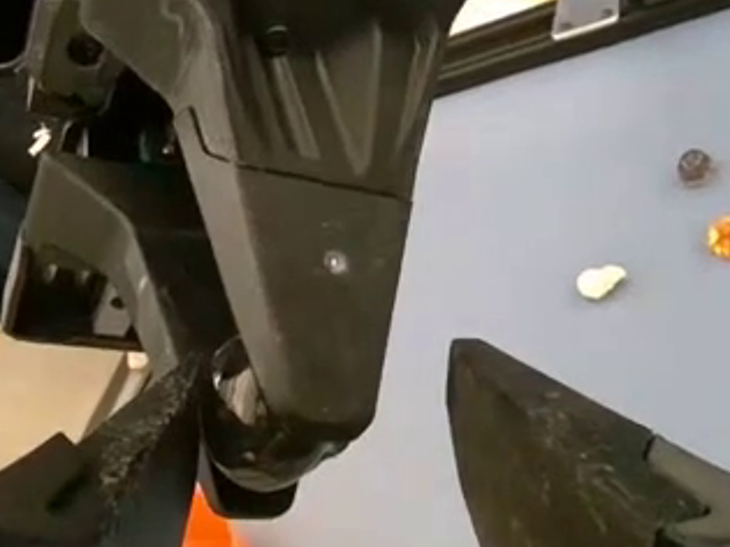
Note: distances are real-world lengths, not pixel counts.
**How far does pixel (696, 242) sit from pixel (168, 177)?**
Roughly 36.4 centimetres in a straight line.

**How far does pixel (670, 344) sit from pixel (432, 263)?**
Roughly 17.4 centimetres in a straight line.

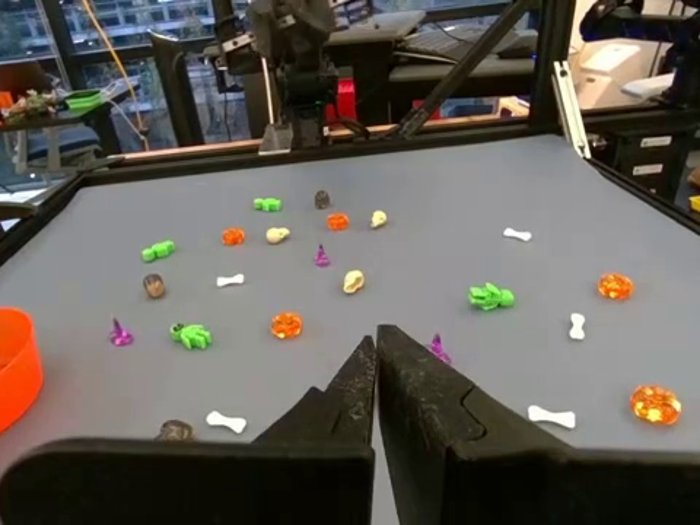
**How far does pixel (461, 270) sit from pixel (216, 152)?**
Roughly 51.1 centimetres in a straight line.

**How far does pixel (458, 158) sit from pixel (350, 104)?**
Roughly 42.2 centimetres in a straight line.

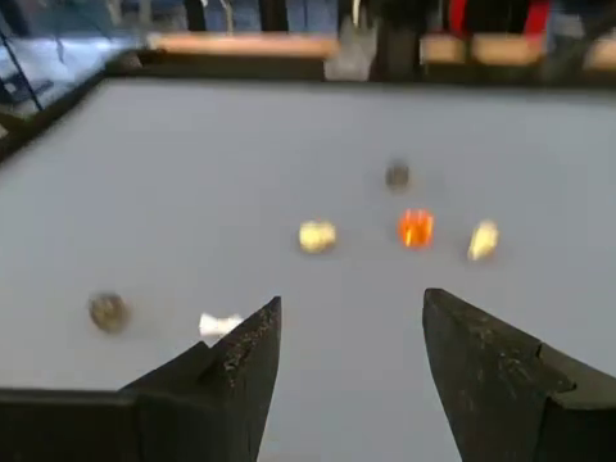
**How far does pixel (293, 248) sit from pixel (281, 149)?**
Roughly 13.4 centimetres in a straight line.

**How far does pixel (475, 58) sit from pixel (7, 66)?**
Roughly 306.4 centimetres in a straight line.

